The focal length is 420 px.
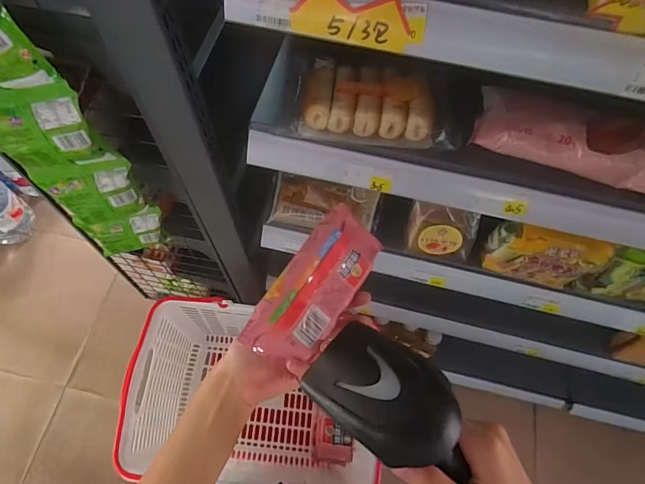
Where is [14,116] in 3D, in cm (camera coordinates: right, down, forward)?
(-32.4, -13.2, 41.9)

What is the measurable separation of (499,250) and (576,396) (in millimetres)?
943

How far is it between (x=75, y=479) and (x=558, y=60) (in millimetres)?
1445

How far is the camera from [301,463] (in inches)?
28.98

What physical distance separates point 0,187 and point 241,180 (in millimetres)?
1026

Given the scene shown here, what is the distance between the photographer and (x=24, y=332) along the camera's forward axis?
1.307 metres

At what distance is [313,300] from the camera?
0.370 meters

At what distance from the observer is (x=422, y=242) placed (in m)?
0.689

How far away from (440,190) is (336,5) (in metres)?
0.262

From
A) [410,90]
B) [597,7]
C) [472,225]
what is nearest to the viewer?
[597,7]

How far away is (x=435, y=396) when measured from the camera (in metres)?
0.275

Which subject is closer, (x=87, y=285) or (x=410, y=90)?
(x=410, y=90)

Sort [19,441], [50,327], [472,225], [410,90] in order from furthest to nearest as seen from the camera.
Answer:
[50,327] > [19,441] > [472,225] > [410,90]

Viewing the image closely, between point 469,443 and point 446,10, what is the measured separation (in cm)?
37.8

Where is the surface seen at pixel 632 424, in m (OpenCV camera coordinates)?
(0.892, 0.526, 1.267)

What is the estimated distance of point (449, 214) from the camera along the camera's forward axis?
64.8cm

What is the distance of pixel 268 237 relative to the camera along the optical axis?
2.403ft

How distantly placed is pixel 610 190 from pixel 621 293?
252 millimetres

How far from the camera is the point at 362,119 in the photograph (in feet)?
1.594

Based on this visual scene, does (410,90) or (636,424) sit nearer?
(410,90)

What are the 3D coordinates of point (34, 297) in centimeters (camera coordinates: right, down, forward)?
(-97.6, 18.6, 137.2)

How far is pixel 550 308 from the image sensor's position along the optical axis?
709mm
